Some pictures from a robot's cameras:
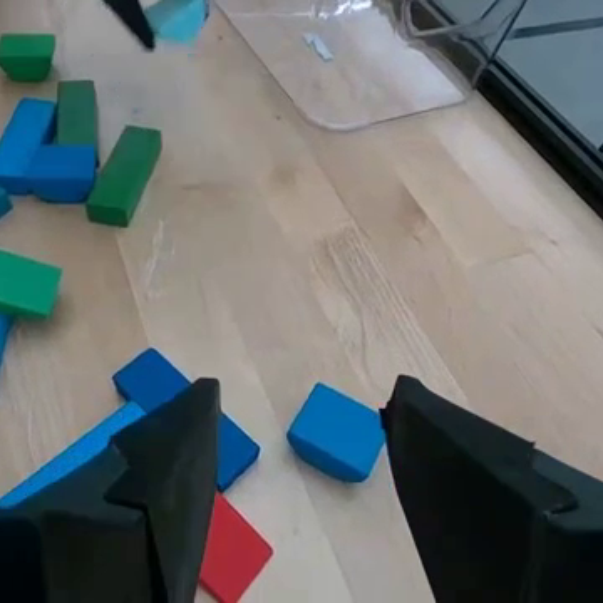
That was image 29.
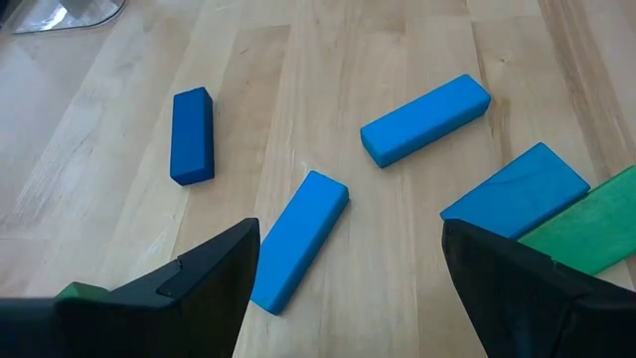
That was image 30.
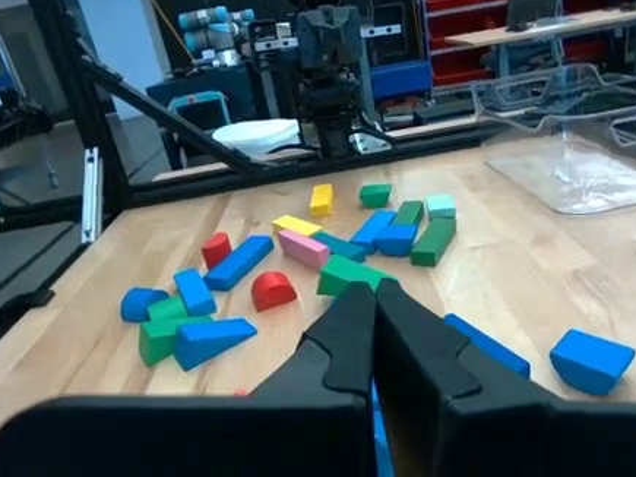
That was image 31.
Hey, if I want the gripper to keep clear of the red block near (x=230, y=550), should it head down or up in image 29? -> up
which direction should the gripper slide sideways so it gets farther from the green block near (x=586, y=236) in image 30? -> left
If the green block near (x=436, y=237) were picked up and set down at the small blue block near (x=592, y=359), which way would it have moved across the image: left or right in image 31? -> right
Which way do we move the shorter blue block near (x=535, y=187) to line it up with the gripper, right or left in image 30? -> left
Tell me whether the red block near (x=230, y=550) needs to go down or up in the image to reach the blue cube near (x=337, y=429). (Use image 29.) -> up
